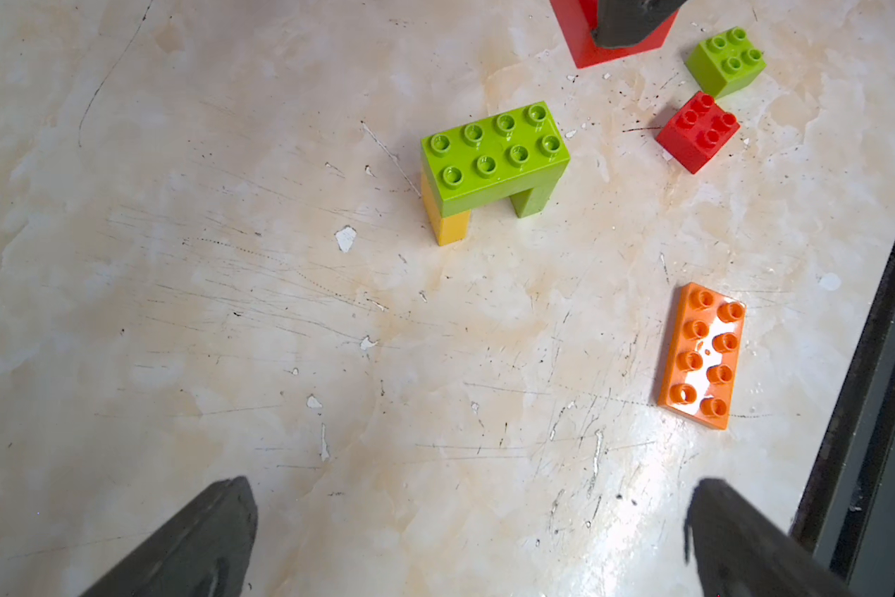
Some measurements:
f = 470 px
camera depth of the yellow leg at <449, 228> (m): 0.241
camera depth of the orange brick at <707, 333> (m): 0.241
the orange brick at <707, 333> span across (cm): 3.5
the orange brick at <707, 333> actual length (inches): 2.4
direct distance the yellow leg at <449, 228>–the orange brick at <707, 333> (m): 0.140
